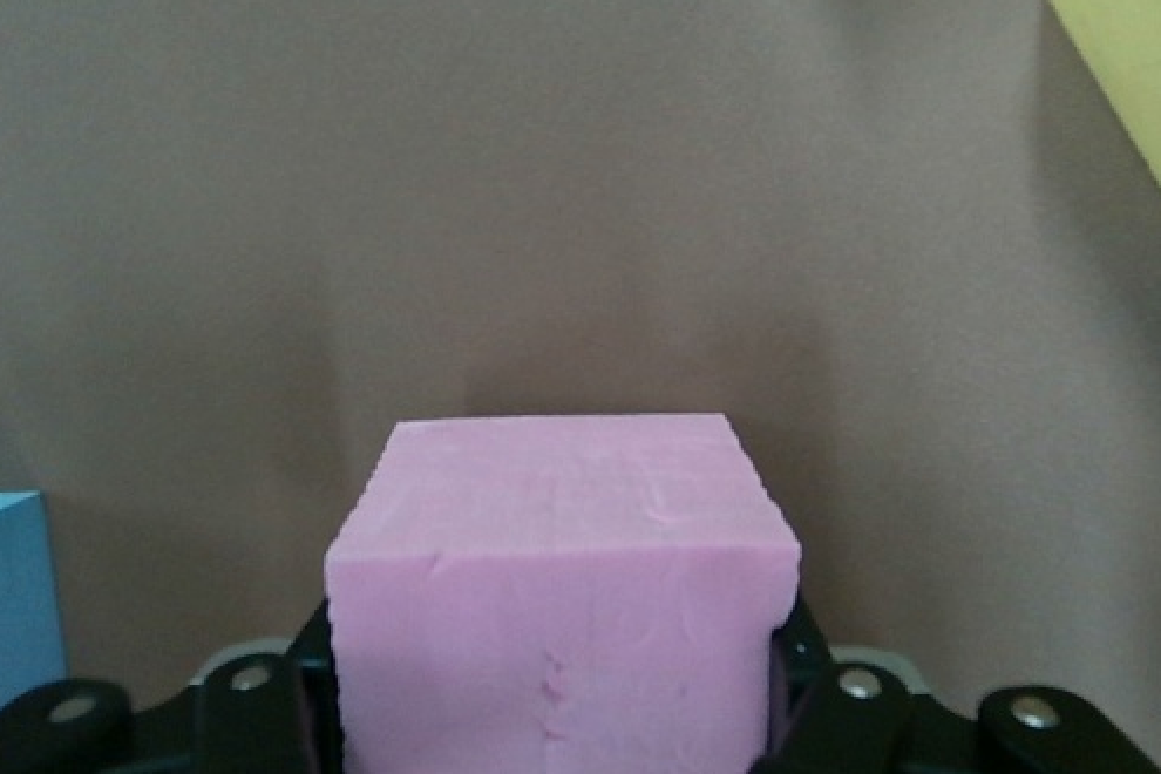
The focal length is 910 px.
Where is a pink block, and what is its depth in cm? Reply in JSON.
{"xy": [561, 589], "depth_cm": 11.5}
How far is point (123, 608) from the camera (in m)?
0.189
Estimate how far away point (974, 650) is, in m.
0.180
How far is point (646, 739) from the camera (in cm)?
12.0
